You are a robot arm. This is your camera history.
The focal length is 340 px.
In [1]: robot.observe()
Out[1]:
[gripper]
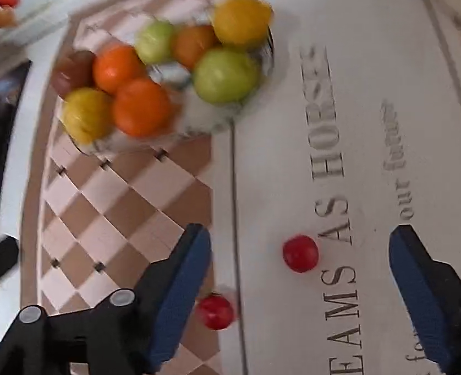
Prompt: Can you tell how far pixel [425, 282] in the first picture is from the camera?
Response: 3.0 inches.

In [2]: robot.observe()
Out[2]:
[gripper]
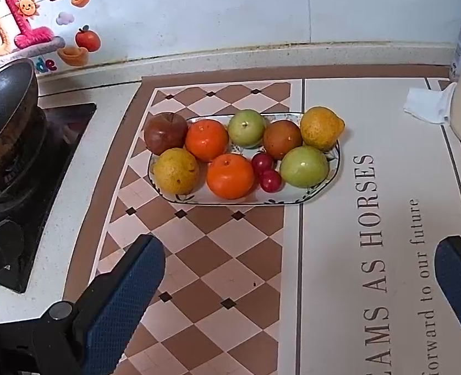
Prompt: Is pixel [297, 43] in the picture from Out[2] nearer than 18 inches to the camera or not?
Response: Nope.

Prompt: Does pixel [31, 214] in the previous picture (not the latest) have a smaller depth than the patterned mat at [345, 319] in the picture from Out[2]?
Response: Nope.

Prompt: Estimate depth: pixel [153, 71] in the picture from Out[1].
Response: 15.3 inches.

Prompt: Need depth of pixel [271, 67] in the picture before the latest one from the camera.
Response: 12.0 inches.

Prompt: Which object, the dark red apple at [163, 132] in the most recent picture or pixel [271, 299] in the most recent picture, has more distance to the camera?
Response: The dark red apple at [163, 132] in the most recent picture.

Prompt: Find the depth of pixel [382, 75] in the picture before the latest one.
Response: 11.4 inches.

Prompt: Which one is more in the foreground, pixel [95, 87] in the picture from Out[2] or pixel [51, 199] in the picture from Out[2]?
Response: Pixel [51, 199] in the picture from Out[2].

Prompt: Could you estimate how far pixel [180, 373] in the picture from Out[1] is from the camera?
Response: 11.7 inches.

